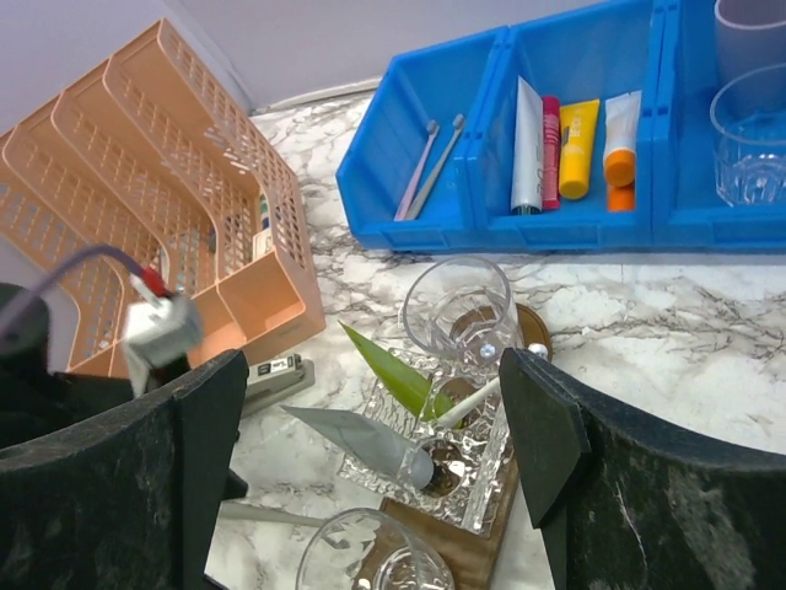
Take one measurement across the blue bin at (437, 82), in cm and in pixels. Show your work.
True size: about 24.9 cm
Opposite edges: (396, 249), (432, 47)
Apparent size = sqrt((432 - 396)^2 + (249 - 47)^2) = 205 px
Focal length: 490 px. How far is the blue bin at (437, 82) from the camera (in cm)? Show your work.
Distance from the camera = focal length * true size / apparent size = 490 * 24.9 / 205 = 59.5 cm
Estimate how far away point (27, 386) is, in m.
0.297
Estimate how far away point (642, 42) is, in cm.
48.2
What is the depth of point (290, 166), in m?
0.794
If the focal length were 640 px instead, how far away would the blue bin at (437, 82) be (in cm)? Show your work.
Distance from the camera = focal length * true size / apparent size = 640 * 24.9 / 205 = 77.7 cm
